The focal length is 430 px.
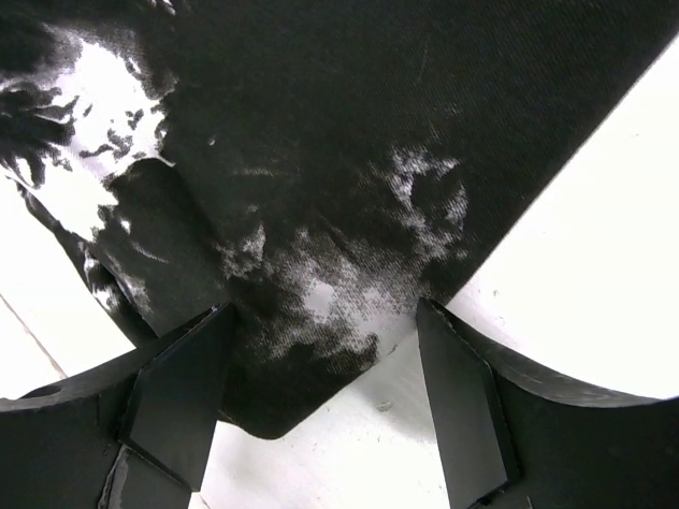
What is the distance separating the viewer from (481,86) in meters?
0.128

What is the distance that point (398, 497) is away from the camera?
0.159 meters

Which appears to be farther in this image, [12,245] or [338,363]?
[12,245]

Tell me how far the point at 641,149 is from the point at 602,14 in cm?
4.2

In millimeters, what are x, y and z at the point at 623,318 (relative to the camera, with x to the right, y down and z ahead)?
(88, 20, 130)

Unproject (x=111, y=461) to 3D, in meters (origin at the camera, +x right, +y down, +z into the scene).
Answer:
(-0.039, 0.035, 0.071)

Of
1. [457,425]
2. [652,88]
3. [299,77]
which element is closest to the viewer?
[457,425]

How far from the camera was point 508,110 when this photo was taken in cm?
12.7

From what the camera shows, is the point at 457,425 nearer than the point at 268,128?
Yes

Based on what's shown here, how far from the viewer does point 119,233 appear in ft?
0.576

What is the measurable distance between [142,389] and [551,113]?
0.129 meters

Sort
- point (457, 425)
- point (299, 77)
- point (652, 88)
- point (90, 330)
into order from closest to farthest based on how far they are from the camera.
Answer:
point (457, 425)
point (652, 88)
point (299, 77)
point (90, 330)

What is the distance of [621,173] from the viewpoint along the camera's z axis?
130 millimetres

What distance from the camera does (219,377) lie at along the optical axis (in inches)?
5.30

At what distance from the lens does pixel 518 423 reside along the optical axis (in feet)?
0.219

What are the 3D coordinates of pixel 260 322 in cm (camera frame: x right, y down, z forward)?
(-3.0, 2.6, 16.4)

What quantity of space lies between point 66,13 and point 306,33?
4.73 inches

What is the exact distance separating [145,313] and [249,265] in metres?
0.055

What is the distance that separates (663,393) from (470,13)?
0.127 meters

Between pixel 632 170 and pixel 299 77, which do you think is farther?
pixel 299 77

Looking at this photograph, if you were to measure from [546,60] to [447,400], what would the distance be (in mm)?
99

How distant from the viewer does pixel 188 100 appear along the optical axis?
0.177 m

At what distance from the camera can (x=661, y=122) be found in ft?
0.410
